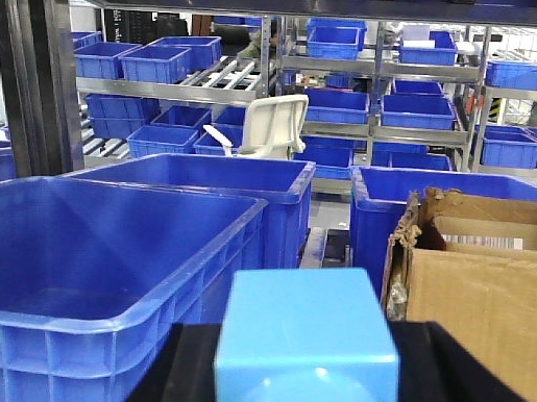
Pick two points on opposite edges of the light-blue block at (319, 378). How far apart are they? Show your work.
True size ≈ 3.0 cm
Endpoints: (216, 380), (397, 377)
Apparent size = sqrt((397 - 216)^2 + (380 - 377)^2) = 181 px
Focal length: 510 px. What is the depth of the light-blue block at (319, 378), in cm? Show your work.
Distance from the camera = focal length * true size / apparent size = 510 * 3.0 / 181 = 8.5 cm
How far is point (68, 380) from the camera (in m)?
0.280
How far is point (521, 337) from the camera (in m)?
0.362
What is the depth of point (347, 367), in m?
0.087
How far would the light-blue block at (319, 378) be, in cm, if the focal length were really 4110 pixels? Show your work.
Distance from the camera = focal length * true size / apparent size = 4110 * 3.0 / 181 = 68.1 cm
